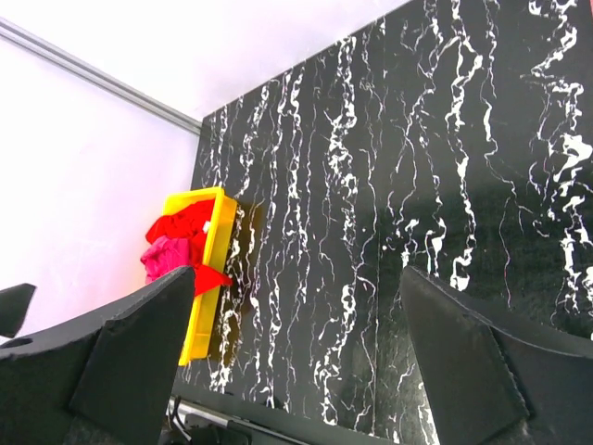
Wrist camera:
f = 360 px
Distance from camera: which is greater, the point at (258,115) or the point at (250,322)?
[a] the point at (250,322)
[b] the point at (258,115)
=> [b]
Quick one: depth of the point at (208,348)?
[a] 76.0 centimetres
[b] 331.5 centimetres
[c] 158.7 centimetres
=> [a]
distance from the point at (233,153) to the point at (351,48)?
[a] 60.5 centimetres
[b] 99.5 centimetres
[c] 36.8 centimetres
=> [c]
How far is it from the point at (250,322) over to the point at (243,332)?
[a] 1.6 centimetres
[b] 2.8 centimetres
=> [b]
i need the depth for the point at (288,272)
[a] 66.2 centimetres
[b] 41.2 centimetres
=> [a]
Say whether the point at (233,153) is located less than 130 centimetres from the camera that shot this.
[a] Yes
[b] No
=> [a]
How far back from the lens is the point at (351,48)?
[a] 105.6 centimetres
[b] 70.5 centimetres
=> [b]
